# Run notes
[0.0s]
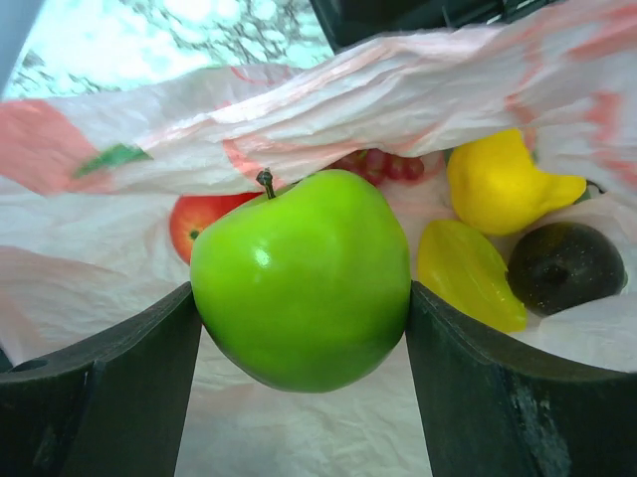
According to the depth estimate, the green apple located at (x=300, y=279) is 10.9 centimeters from the camera.
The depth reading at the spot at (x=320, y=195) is 11.9 centimeters.
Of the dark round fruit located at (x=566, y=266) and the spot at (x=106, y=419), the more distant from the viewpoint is the dark round fruit located at (x=566, y=266).
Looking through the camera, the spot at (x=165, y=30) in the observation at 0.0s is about 41.4 centimeters away.
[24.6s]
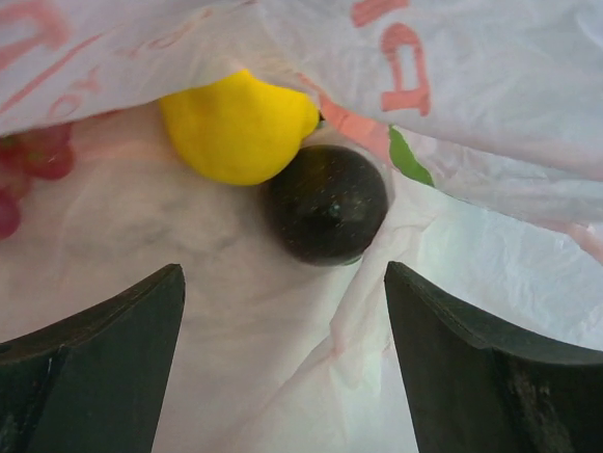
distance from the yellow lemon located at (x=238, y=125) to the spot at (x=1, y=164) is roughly 8.5 centimeters
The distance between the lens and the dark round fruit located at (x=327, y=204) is 20.1 centimeters.
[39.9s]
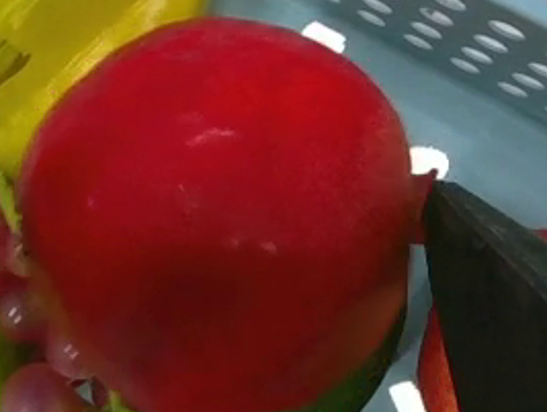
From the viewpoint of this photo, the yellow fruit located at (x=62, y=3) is 19.9 centimeters away.
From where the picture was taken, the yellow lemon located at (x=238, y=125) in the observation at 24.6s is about 16.9 centimeters away.
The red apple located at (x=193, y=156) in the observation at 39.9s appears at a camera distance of 12.2 centimeters.
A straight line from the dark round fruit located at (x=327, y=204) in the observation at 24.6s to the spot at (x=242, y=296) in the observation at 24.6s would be 7.1 centimeters long.
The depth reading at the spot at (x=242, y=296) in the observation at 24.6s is 22.4 centimeters.
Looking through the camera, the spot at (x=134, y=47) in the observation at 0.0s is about 42.3 centimeters away.
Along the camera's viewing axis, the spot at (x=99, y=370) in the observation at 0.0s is 7.5 centimeters out.
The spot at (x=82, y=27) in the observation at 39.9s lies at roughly 19.9 centimeters from the camera.
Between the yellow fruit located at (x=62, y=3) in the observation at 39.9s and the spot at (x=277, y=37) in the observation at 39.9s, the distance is 8.9 centimeters.
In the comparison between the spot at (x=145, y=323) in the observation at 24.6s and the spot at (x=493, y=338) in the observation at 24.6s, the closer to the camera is the spot at (x=493, y=338) in the observation at 24.6s.
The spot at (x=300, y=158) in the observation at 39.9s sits 12.5 centimeters from the camera.
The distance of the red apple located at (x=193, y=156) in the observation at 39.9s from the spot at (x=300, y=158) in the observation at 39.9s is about 1.6 centimeters.
